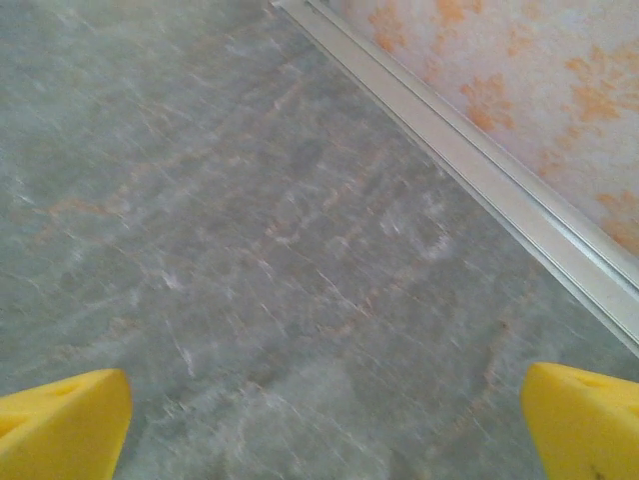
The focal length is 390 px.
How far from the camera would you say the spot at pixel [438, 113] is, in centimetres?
Looks like 28.8 centimetres.
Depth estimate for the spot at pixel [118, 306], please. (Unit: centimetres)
Roughly 17.8 centimetres from the viewpoint.
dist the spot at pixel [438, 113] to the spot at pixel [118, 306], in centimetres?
That's roughly 24.4 centimetres.
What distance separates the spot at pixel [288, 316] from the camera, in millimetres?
About 179 millimetres from the camera.
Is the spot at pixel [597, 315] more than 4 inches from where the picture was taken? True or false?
True
